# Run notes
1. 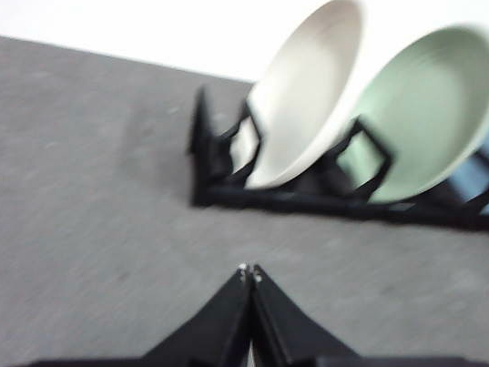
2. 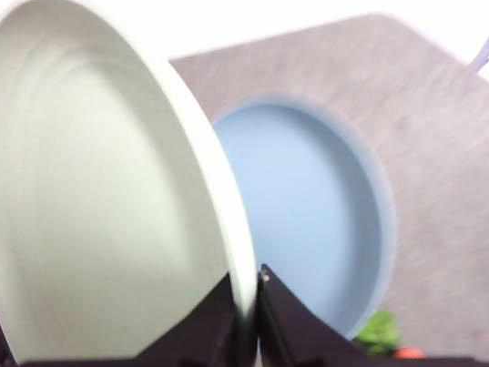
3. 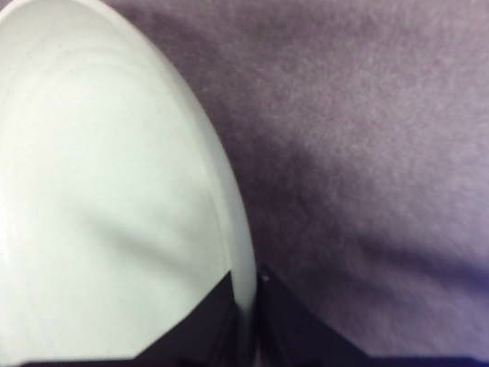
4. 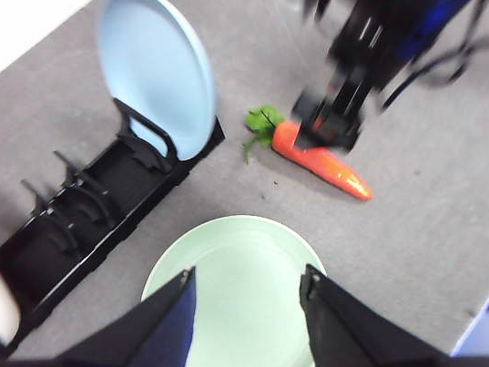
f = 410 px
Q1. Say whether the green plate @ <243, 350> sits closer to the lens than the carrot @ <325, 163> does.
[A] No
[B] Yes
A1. B

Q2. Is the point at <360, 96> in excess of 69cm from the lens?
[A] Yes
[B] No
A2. B

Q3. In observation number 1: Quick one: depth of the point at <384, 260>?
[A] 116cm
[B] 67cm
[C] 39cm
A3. C

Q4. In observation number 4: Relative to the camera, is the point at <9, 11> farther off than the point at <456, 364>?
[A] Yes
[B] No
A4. A

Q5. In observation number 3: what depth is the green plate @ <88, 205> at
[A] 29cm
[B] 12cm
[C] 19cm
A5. C

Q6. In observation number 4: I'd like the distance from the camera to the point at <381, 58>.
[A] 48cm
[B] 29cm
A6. B

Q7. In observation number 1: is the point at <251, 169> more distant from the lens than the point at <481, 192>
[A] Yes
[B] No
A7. B

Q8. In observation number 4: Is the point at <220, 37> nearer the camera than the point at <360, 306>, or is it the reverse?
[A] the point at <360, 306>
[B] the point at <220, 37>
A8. A

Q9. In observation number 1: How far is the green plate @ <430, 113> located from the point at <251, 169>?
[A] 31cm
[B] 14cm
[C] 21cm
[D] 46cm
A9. C

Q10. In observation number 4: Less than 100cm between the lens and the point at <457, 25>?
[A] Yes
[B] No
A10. A

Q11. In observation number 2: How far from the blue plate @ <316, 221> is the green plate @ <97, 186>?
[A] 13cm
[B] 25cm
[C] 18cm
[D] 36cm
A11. C

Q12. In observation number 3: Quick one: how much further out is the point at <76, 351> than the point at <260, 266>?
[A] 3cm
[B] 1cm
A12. A

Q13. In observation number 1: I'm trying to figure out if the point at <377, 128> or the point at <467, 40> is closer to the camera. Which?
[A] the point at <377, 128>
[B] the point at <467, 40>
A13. B

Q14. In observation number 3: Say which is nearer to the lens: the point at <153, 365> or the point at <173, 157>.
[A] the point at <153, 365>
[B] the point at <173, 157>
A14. A

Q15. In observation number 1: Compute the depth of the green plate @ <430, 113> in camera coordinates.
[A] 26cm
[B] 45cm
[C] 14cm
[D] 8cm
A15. B

